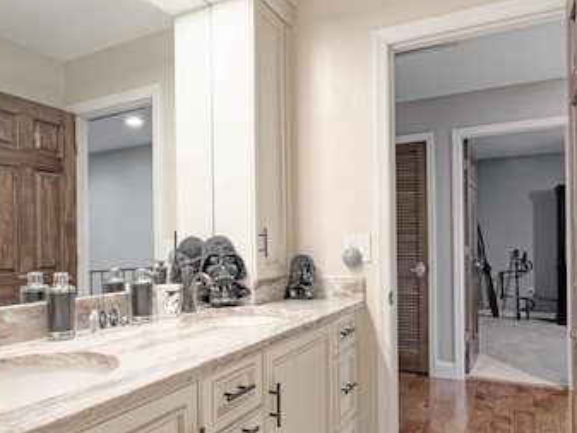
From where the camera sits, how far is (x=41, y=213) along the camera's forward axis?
1.48 metres

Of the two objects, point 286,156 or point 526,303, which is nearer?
point 286,156

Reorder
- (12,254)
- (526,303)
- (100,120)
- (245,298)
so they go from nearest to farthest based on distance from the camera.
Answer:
(12,254), (100,120), (245,298), (526,303)

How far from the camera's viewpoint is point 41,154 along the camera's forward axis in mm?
1511

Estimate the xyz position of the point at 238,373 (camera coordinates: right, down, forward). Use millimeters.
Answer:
(-134, 418, 1243)

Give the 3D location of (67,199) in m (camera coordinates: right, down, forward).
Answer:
(-0.74, -0.06, 1.57)

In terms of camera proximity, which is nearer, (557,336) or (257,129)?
(257,129)

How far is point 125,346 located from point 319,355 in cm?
77

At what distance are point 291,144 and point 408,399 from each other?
2.19 metres

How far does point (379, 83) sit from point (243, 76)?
2.09ft

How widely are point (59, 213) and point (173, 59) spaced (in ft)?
3.12

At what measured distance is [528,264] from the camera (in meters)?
7.81

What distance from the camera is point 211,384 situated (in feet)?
3.69

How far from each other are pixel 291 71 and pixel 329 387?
1.59 meters

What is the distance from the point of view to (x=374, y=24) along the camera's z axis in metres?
2.37

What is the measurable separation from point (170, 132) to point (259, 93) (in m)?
0.46

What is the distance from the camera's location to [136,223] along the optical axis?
1870 mm

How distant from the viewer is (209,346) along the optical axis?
4.11 ft

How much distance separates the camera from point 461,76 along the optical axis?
3.85 metres

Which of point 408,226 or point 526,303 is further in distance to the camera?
point 526,303

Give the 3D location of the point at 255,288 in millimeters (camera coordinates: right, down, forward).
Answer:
(-154, 332, 2170)

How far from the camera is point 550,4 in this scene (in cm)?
207

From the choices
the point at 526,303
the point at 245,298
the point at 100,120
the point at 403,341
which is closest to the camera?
the point at 100,120
